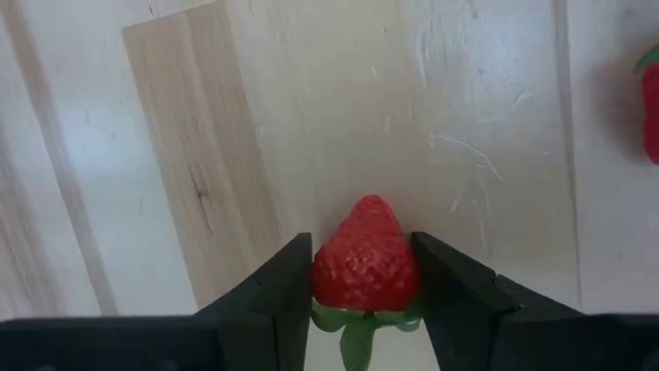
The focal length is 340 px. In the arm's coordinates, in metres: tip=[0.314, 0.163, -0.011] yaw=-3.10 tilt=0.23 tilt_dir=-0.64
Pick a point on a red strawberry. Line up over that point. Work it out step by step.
Red strawberry: pixel (365, 264)
Where the gripper would land: (362, 244)
Gap right in the picture ≈ 0.003 m
Gap up in the picture ≈ 0.004 m
Picture right, in the arm's axes = (cos(yaw), sin(yaw)) = (cos(-3.10), sin(-3.10)) = (-0.999, -0.042)
Picture up, in the arm's axes = (-sin(yaw), cos(yaw)) = (0.042, -0.999)
Move = gap right × picture right + gap up × picture up = 0.003 × (-0.999, -0.042) + 0.004 × (0.042, -0.999) = (-0.003, -0.004) m
New position = tip + move = (0.314, 0.163) + (-0.003, -0.004) = (0.311, 0.159) m
Length of the move = √((-0.003)² + (-0.004)²) = 0.005 m
Lined up already (within 0.02 m)? 0.005 < 0.02, so yes
